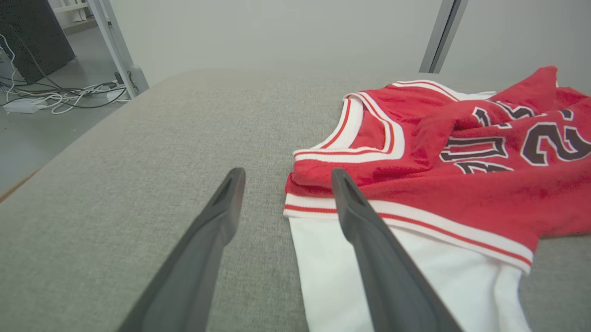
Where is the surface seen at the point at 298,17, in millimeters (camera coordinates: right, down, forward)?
(6, -397, 614)

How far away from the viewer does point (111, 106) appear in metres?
1.041

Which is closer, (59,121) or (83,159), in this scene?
(83,159)

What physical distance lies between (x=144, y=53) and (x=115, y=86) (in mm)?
571

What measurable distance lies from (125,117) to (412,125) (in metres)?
0.350

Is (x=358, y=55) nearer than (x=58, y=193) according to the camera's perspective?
No

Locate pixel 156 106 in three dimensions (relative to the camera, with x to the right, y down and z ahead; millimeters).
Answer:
(-193, -75, 308)

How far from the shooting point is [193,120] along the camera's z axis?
0.270 m

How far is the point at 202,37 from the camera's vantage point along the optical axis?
68.5 cm

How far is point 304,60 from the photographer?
685 millimetres

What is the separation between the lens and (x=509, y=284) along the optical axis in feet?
0.441

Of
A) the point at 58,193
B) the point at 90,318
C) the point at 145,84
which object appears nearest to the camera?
the point at 90,318

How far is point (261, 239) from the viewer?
0.158m

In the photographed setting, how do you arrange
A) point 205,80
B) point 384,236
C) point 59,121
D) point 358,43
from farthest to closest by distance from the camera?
point 59,121 > point 358,43 > point 205,80 > point 384,236

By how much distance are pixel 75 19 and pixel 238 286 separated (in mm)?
3667

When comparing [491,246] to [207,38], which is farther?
[207,38]

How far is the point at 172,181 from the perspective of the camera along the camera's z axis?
0.646 feet

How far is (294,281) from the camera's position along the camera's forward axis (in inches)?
5.53

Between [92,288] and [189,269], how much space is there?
0.137m

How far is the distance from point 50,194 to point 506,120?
416mm

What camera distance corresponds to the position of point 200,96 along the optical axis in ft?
1.059

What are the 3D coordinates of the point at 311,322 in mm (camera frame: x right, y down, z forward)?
(9, 92, 126)

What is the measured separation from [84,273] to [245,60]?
2.277ft
